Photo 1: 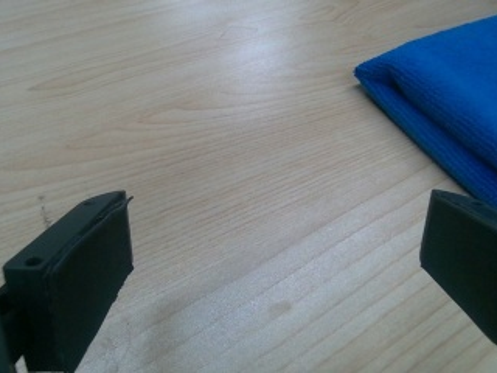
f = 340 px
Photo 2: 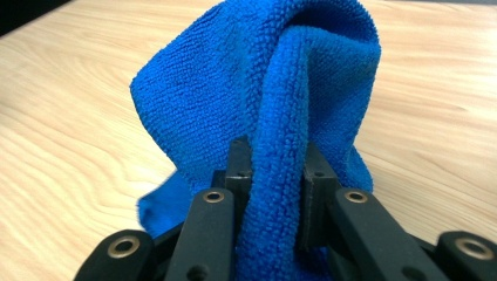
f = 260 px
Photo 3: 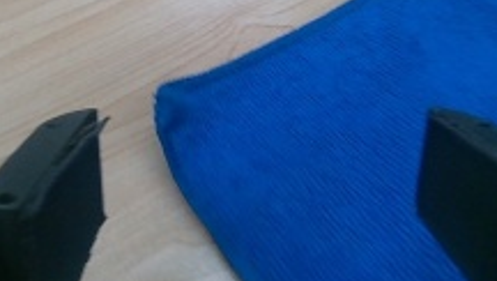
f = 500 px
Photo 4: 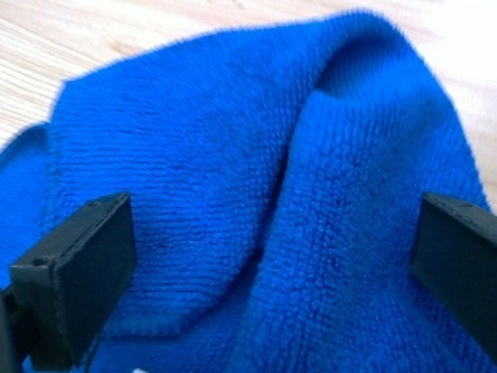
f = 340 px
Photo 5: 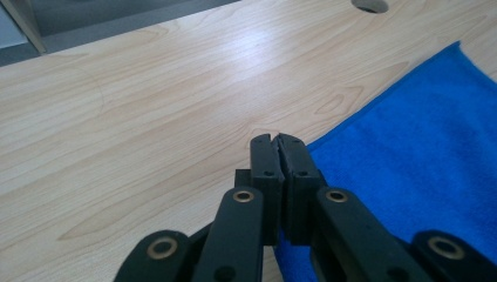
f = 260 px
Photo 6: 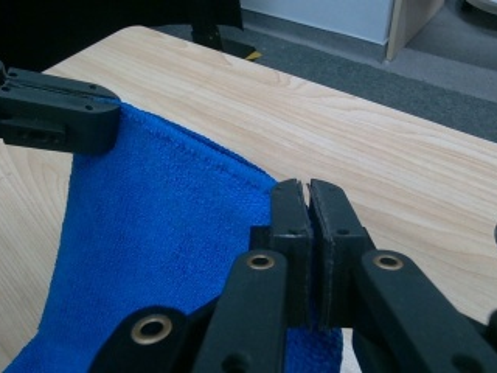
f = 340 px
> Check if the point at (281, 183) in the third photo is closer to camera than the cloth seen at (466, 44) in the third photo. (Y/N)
Y
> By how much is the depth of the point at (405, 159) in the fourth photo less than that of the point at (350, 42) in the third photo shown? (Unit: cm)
8.8 cm
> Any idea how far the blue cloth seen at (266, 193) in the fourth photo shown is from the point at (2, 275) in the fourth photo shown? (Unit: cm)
8.2 cm
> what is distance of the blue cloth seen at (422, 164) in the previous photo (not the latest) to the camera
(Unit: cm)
18.9 cm
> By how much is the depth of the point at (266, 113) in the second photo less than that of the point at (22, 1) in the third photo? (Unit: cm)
12.1 cm
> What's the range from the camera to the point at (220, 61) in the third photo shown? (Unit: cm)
19.2 cm
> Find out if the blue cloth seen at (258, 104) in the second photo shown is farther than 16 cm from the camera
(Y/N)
N
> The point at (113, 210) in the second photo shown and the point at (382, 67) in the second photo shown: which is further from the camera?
The point at (382, 67) in the second photo shown
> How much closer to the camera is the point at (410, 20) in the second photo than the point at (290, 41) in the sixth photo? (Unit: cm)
127.7 cm
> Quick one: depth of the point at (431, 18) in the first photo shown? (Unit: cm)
27.2 cm
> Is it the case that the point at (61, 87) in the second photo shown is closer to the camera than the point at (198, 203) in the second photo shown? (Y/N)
N
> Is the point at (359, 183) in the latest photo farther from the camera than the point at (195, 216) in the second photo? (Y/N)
Y
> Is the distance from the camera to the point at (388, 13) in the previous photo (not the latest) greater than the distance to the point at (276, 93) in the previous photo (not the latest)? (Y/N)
Y
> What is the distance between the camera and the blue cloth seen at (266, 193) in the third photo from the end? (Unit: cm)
10.1 cm
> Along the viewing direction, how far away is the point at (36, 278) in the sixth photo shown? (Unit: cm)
25.4 cm
